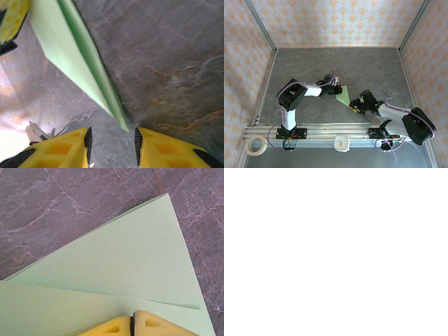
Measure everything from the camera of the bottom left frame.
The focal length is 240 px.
Judging from the image, how far is the surface at (223, 329) from the matte pale-green pointed paper plane @ (125, 267)? Answer in inches. Digits only. 3.2
Judging from the image, how far is the surface at (170, 310) from the surface at (142, 260)? Answer in inches. Digits only. 1.1
Judging from the image, how far is the surface at (129, 244) from the surface at (137, 277)? Answer in inches. Digits only. 0.6
